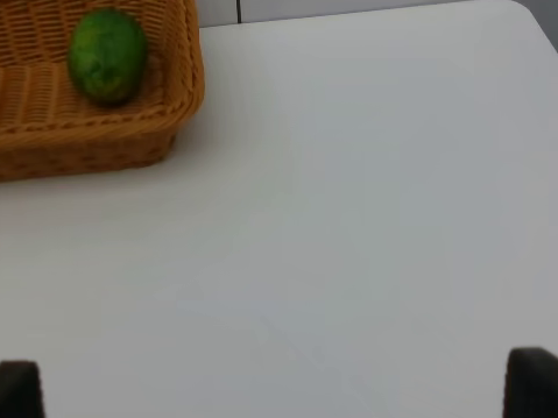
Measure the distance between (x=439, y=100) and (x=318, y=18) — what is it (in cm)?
14.9

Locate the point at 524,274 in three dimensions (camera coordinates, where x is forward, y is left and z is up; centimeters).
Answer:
(42.4, -14.5, -3.9)

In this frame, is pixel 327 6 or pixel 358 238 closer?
pixel 358 238

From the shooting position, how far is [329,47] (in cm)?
59.3

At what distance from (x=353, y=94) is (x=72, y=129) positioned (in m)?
0.220

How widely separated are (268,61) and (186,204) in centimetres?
16.9

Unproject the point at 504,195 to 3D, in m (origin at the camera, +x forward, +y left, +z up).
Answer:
(0.468, -0.147, 0.009)

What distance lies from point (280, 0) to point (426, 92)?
0.513ft

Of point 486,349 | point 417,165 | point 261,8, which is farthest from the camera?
point 261,8

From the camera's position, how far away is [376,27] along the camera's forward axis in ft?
1.994

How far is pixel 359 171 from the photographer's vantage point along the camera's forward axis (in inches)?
19.27

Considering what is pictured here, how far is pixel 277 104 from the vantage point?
0.544 metres

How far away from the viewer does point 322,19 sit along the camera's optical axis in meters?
0.622

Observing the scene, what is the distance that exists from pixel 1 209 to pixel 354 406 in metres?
0.276

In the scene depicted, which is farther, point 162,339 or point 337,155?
point 337,155

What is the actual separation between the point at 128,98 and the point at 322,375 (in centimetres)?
27.0

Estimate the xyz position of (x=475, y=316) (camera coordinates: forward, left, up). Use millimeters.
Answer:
(405, -111, -61)

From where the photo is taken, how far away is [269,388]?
379 mm

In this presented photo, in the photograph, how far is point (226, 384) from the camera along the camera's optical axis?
15.01 inches

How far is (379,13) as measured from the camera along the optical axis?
0.623 meters

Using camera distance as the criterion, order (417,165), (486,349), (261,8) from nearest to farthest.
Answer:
(486,349) → (417,165) → (261,8)

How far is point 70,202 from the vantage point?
0.482 meters
